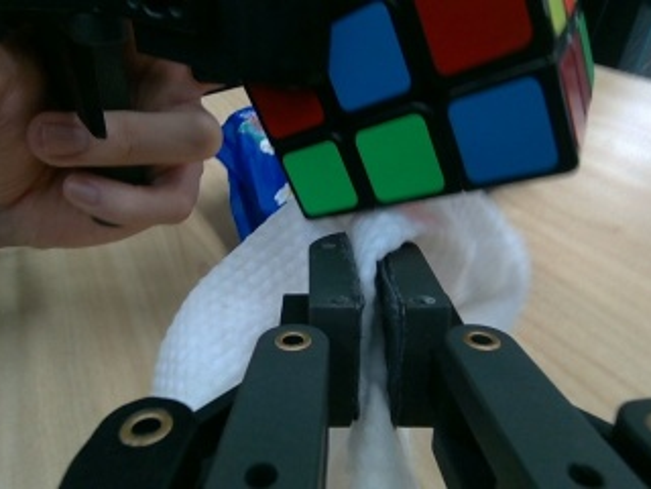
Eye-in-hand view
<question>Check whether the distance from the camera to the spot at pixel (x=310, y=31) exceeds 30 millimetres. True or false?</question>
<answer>True</answer>
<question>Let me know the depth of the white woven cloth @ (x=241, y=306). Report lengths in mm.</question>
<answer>110 millimetres</answer>
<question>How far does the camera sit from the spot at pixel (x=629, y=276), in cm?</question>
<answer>23.7 centimetres</answer>
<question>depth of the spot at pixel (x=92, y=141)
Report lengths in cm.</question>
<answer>14.1 centimetres</answer>
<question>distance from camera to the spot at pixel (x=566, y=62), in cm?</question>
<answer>6.5 centimetres</answer>
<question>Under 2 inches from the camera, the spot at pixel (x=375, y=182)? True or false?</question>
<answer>False</answer>
